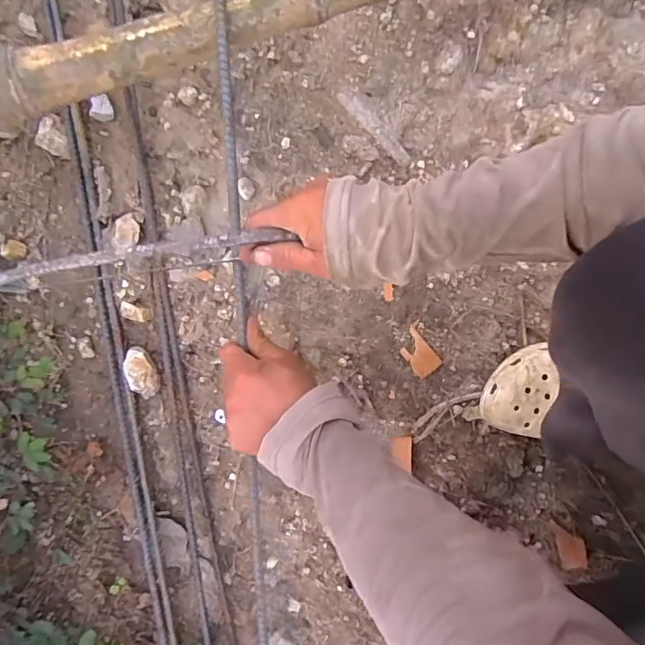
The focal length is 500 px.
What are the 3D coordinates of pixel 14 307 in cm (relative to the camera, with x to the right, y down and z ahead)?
(-35.8, -1.7, 58.2)

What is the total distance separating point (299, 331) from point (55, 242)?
300mm

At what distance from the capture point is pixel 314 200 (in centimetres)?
35.9

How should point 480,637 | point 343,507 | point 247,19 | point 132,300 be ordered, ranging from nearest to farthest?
point 480,637 < point 343,507 < point 247,19 < point 132,300

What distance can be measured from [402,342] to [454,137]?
0.250 m

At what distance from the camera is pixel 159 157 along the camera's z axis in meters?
0.586

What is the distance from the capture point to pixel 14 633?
541 millimetres

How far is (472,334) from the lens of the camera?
0.594 metres

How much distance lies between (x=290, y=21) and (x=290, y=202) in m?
0.219

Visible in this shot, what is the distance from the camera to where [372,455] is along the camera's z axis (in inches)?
16.13

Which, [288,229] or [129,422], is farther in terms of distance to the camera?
[129,422]

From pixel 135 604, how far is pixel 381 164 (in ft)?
1.971

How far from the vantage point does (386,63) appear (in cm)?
59.8

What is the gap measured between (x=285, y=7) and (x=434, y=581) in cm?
48.0

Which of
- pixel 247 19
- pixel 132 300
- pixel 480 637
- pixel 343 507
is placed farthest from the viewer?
pixel 132 300

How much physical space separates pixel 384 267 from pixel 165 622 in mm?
512

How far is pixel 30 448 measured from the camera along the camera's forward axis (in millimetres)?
560

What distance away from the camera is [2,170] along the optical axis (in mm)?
575

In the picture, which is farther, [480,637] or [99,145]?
[99,145]

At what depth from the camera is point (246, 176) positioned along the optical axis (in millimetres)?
585

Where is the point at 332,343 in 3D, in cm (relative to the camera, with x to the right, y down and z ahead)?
(1.1, 2.5, 59.1)

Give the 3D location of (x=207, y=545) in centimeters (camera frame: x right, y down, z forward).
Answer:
(-14.3, 27.6, 62.3)
